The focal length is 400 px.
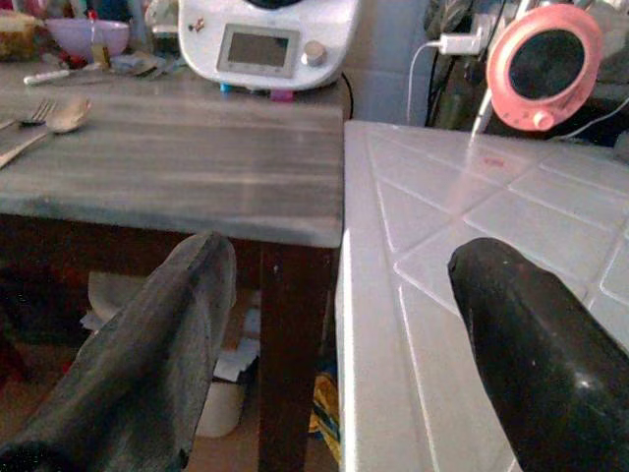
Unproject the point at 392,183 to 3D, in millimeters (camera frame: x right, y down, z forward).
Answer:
(74, -44, 383)

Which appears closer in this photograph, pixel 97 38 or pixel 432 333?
pixel 432 333

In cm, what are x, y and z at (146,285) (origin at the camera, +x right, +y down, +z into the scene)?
(-3.1, 1.0, 7.3)

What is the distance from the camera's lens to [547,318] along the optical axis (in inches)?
2.63

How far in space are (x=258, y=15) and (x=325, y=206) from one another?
1.415ft

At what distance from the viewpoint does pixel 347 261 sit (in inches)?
10.39

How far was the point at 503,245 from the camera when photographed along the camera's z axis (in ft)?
0.30

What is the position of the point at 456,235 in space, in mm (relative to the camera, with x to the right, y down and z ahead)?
(107, 5, 302)

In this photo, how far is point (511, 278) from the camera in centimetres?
7.7

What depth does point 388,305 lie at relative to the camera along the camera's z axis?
22.6 centimetres

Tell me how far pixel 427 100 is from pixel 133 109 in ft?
1.74

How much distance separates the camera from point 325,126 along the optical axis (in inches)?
20.10

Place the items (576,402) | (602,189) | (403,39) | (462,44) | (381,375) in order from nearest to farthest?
(576,402) → (381,375) → (602,189) → (462,44) → (403,39)

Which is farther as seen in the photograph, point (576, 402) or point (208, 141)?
point (208, 141)

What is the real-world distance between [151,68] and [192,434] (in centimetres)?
73.5

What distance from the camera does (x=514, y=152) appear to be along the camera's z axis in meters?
0.51

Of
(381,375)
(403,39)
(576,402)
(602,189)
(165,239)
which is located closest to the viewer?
(576,402)

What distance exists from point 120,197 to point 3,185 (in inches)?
3.71

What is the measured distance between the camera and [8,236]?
1.062 ft

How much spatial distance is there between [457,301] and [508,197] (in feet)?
1.05

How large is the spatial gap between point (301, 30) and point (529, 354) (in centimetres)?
62.5

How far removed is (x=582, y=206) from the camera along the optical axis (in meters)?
0.37

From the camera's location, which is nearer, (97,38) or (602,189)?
(602,189)
